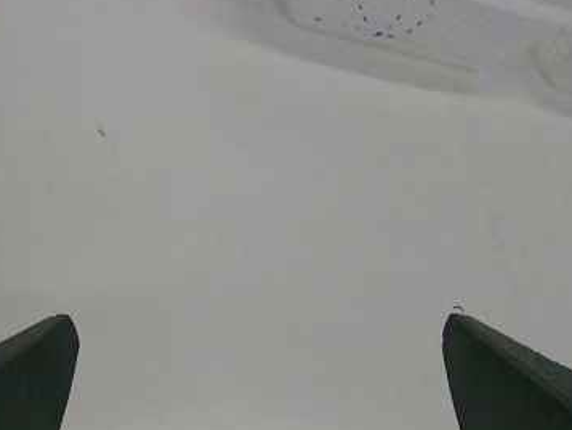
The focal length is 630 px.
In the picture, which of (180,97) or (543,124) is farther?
(543,124)

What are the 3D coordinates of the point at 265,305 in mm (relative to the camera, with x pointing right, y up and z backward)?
(-13, -55, -376)

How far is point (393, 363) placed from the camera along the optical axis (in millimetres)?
393

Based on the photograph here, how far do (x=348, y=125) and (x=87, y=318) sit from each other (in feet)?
0.788

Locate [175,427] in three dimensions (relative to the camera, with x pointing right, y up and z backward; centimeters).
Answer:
(-5.8, -11.1, -32.1)

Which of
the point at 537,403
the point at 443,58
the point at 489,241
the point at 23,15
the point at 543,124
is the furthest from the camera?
the point at 543,124

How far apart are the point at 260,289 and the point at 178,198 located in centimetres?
7.5

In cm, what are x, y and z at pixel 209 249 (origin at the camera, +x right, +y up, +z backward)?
(-4.7, -2.1, -37.8)

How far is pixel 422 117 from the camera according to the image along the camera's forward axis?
509mm

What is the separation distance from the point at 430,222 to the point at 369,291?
8.3cm

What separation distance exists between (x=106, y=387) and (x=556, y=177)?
1.355 ft

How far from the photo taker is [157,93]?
0.415m

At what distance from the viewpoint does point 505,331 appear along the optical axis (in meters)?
0.442

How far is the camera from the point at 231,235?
38.8 cm

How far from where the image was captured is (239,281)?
1.234 ft

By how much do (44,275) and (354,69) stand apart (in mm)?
290

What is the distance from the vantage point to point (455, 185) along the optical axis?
48.9cm

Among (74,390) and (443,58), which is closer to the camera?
(74,390)

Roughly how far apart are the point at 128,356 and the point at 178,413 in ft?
0.131

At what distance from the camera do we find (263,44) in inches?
18.72

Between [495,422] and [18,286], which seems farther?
[18,286]

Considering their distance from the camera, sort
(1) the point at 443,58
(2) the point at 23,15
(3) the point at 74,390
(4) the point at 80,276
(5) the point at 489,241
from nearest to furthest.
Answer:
1. (3) the point at 74,390
2. (4) the point at 80,276
3. (2) the point at 23,15
4. (5) the point at 489,241
5. (1) the point at 443,58

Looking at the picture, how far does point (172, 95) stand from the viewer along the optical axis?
0.419m
